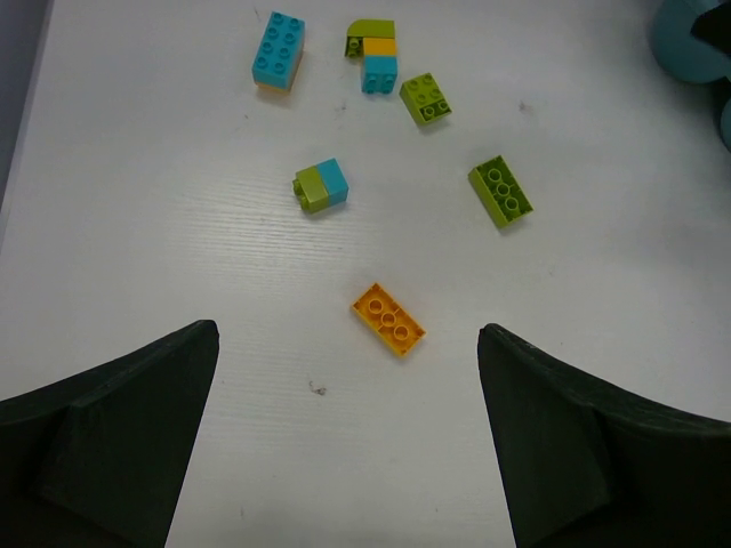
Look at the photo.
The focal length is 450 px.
Q1. Seen from the camera, does reaching the yellow-orange lego at pixel 377,308 from its left put the hand between the lime green brick at pixel 500,194 and the yellow-orange lego at pixel 377,308?
[a] no [b] yes
A1. a

Q2. Rotate the picture so its left edge becomes the top. Is the yellow-orange lego at pixel 377,308 now below or above the lime green brick at pixel 500,194?
[a] above [b] below
A2. a

Q3. Measuring in pixels up from the bottom edge of the photo, is the yellow-orange lego at pixel 377,308 at a lesser height than the lime green brick at pixel 500,194?
[a] yes [b] no
A3. a

